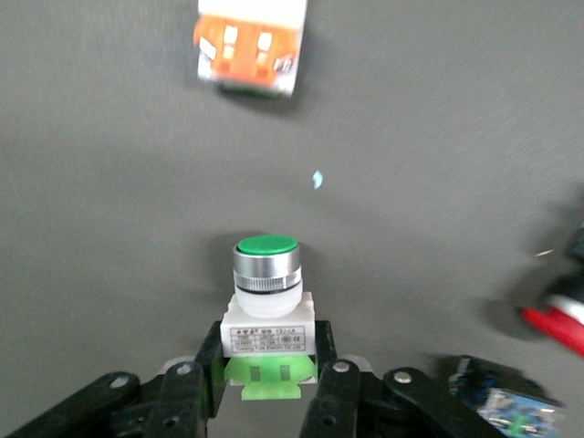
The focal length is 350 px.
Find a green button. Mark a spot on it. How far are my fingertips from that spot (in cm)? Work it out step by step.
Where the fingertips would meet: at (272, 356), depth ≈ 16.4 cm
Green button: at (260, 245), depth ≈ 14.3 cm
Ahead = object depth - fingertip depth = 14.3 - 16.4 = -2.1 cm
Right of the fingertips ≈ -0.4 cm
Down from the fingertips ≈ -5.3 cm
Total distance = sqrt(ahead^2 + right^2 + down^2) = sqrt((-2.1)^2 + (-0.4)^2 + (-5.3)^2) = 5.7 cm
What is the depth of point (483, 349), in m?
0.181
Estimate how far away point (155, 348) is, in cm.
17.8
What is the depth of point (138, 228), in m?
0.165
